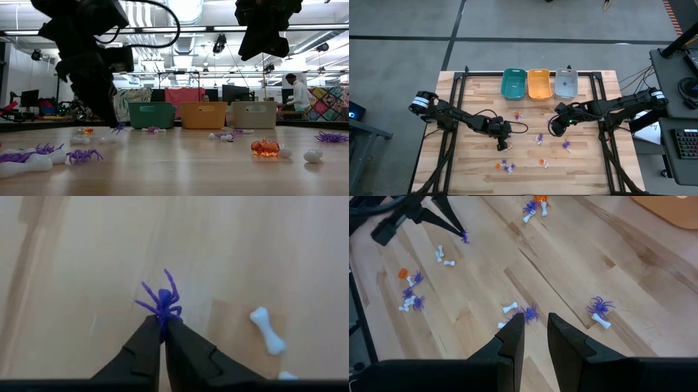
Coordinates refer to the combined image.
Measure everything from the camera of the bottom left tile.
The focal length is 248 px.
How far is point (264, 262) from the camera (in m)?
0.14
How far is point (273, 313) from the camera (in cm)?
13.4
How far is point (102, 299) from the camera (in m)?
0.13
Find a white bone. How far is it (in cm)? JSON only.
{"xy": [268, 332], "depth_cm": 13.1}
